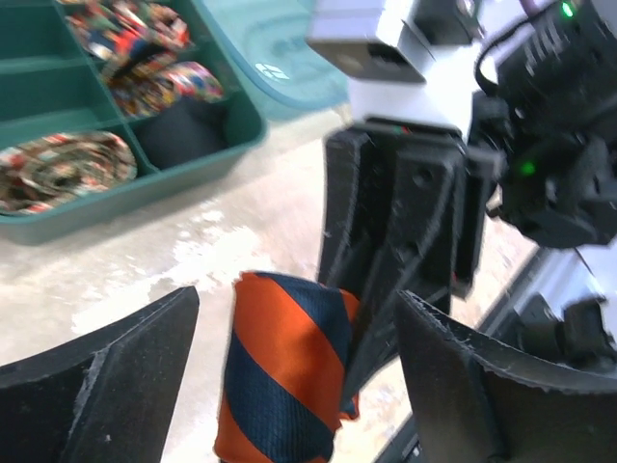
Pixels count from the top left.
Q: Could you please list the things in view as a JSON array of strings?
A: ["black robotic hand", "striped fabric item", "green tray with compartments", "patterned fabric items", "clear bluish container", "light-coloured table", "gripper fingers"]
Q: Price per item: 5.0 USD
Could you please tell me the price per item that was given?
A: The price given is 5.0 USD per item.
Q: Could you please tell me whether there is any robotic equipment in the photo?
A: Yes, there is.
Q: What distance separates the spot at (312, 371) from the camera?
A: 13.0 centimeters
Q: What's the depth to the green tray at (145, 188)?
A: 30.9 centimeters
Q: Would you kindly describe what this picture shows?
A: A black robotic hand is next to a rolled or folded striped item above a light-coloured surface, with a compartmented container of colourful fabric items in the background.
